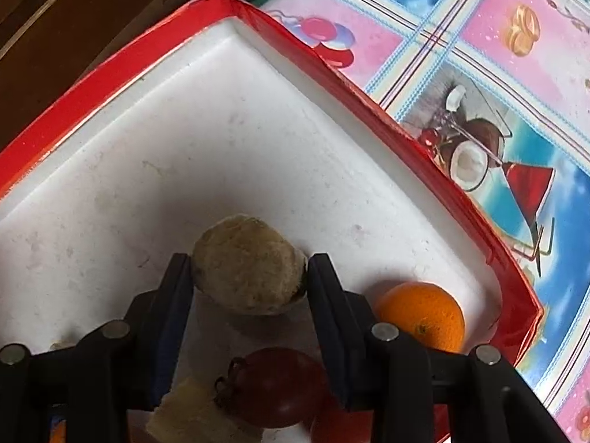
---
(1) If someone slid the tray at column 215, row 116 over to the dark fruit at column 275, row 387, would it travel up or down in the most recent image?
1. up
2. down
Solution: 2. down
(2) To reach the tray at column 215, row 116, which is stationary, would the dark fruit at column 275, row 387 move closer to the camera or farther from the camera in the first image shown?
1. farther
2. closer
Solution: 1. farther
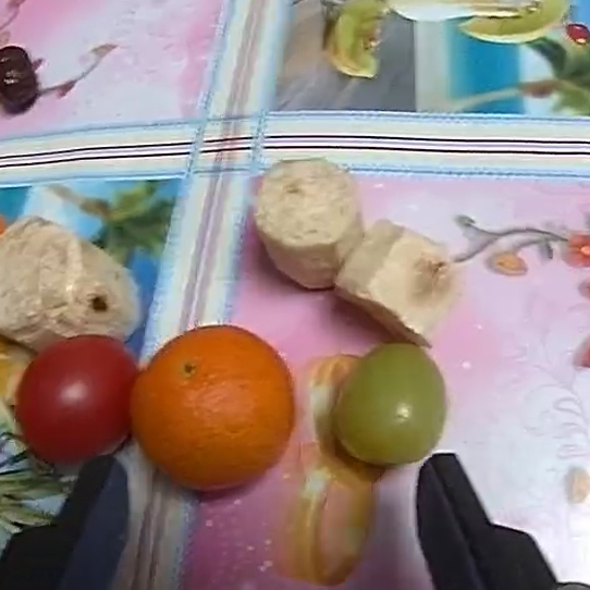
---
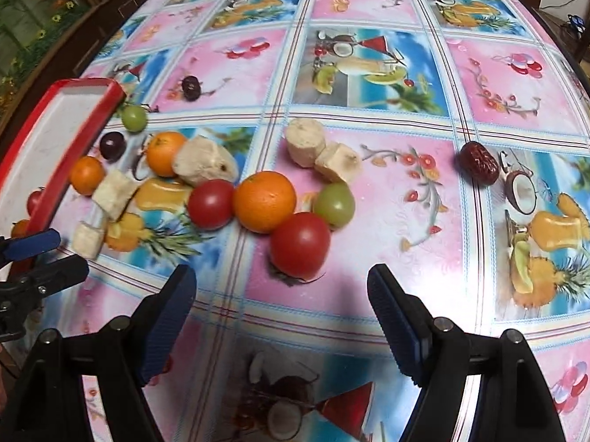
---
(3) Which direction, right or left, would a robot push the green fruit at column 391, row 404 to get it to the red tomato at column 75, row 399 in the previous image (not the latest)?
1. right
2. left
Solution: 2. left
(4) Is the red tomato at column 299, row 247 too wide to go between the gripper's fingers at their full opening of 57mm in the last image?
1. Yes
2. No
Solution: 2. No
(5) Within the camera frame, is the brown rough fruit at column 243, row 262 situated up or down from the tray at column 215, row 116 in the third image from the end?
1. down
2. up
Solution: 1. down
